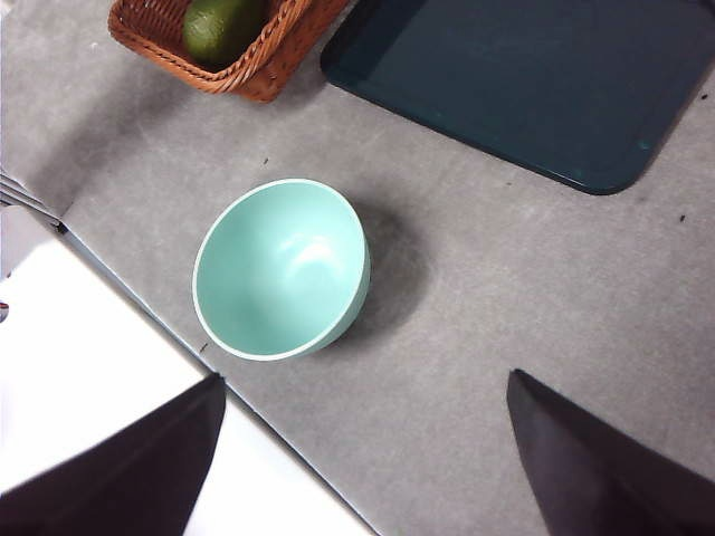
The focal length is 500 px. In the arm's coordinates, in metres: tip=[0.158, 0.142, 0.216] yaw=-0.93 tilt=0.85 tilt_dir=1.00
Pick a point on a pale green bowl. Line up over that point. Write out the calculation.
Pale green bowl: at (284, 269)
Spot straight below the gripper: (489, 447)
Error right in the picture ≈ -0.135 m
Error up in the picture ≈ 0.123 m
Picture right, in the arm's axes = (cos(yaw), sin(yaw)) = (cos(-0.93), sin(-0.93)) = (0.598, -0.802)
Picture up, in the arm's axes = (-sin(yaw), cos(yaw)) = (0.802, 0.598)
Move = error right × picture right + error up × picture up = -0.135 × (0.598, -0.802) + 0.123 × (0.802, 0.598) = (0.018, 0.182) m
Goal = tip + move = (0.158, 0.142) + (0.018, 0.182) = (0.176, 0.324) m
Distance to move = √(0.018² + 0.182²) = 0.183 m
Already lined up (within 0.02 m)? 0.183 ≥ 0.02, so no
